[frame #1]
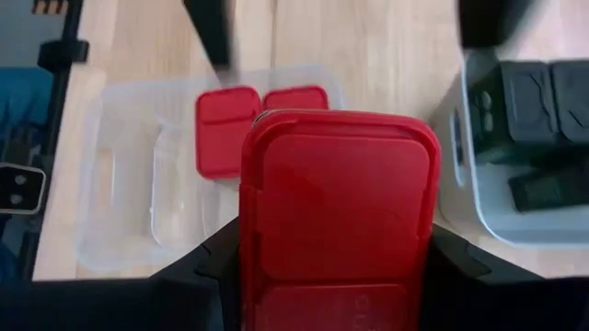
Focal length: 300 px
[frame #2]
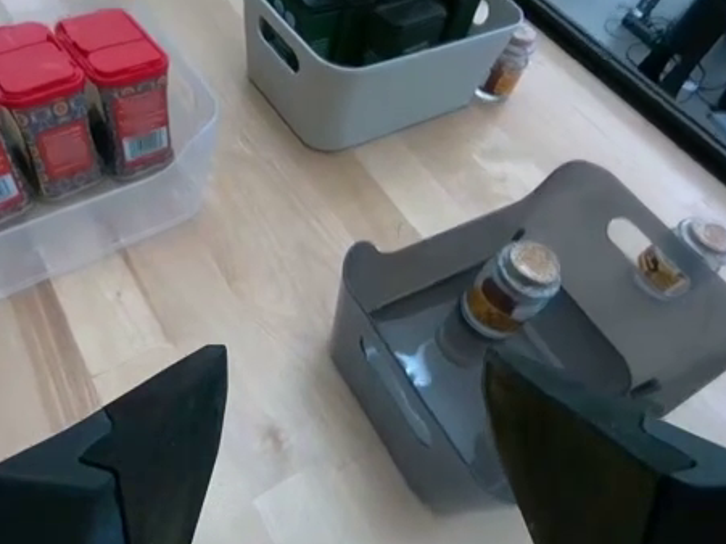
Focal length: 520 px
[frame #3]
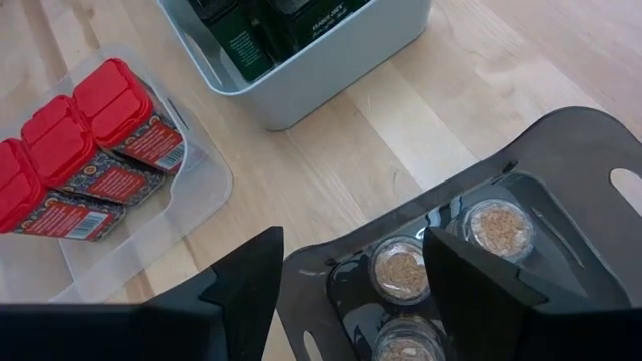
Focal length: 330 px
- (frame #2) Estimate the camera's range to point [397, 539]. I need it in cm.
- 26.6 cm
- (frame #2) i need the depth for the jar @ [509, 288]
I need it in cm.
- 30.5 cm
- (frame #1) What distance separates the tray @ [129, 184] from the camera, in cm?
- 30.0 cm
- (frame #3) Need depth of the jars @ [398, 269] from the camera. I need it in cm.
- 20.2 cm
